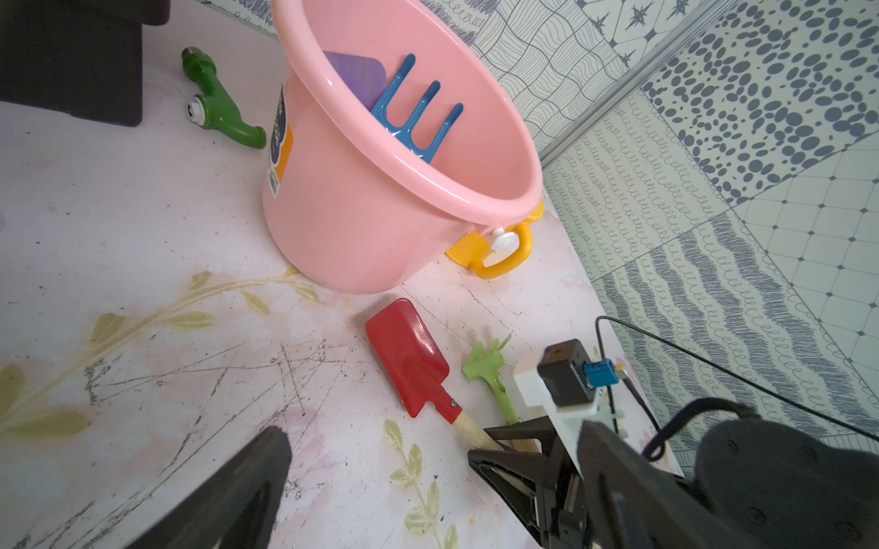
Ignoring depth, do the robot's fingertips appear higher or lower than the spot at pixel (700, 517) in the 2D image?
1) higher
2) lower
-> 1
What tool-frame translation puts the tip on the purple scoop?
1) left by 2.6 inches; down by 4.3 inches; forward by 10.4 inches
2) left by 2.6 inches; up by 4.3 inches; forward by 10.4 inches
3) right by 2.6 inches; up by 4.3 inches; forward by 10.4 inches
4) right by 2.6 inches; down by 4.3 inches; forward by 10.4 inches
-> 2
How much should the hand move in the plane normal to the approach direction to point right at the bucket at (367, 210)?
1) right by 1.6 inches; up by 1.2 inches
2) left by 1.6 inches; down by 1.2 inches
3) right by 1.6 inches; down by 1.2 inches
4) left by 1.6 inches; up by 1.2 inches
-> 4
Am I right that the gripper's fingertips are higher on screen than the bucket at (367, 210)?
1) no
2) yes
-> 1
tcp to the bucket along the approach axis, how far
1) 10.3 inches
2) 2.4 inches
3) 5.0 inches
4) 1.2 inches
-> 3
